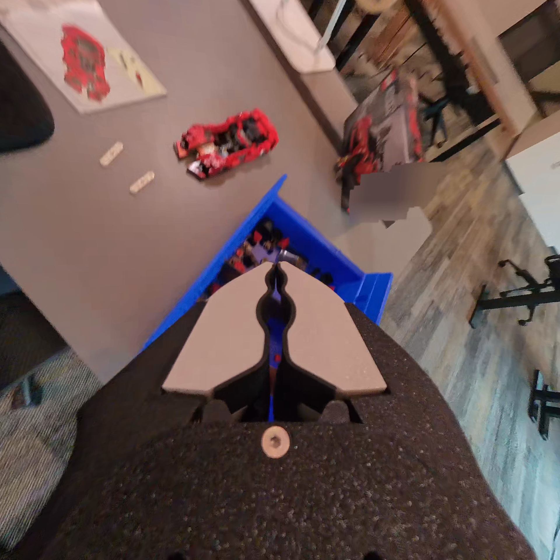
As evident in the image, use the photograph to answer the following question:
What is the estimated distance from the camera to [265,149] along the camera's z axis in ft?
1.289

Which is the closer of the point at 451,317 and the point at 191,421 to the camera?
the point at 191,421

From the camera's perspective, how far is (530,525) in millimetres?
1693

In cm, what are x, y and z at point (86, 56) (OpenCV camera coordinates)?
(-25.6, -29.5, 31.1)

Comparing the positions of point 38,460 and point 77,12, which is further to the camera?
point 38,460

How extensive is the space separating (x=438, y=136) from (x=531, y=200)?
2233 mm

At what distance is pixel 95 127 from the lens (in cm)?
29.6

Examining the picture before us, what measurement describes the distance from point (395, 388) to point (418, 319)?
1857 mm

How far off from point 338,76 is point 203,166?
20.33 inches

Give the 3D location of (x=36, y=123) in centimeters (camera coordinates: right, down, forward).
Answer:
(-26.3, -16.9, 25.5)

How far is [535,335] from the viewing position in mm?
2551

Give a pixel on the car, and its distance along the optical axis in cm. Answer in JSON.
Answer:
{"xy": [230, 142], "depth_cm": 38.1}

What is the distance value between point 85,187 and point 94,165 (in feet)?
0.106

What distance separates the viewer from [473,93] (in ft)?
4.026

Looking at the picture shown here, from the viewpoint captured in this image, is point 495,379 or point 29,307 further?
point 495,379

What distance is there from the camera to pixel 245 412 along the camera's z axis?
0.270 m

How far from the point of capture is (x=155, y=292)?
28.5 centimetres

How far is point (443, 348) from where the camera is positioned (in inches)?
67.13
